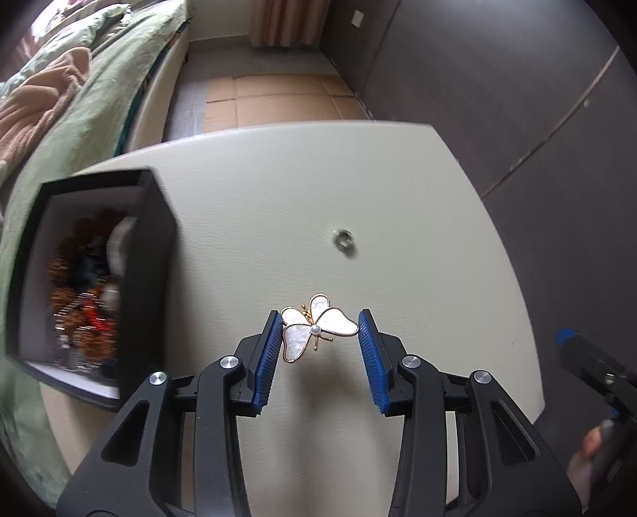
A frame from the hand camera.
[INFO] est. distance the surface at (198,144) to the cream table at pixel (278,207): 0.10 metres
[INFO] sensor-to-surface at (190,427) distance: 0.10 metres
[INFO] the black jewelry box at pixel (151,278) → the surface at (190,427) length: 0.09 metres
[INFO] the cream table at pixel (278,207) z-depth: 0.18 metres
